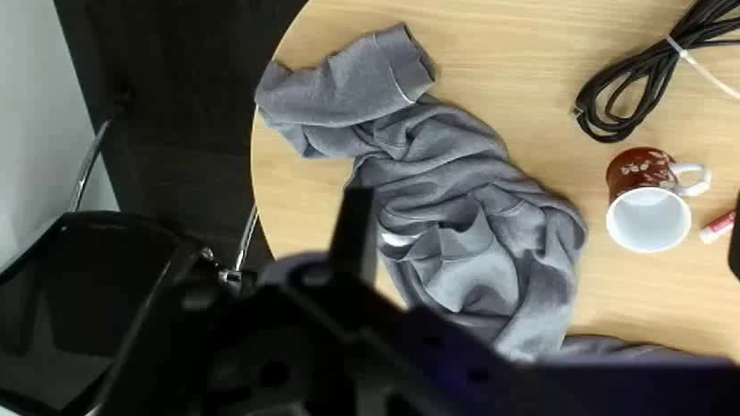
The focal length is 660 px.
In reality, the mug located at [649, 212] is 98mm wide.
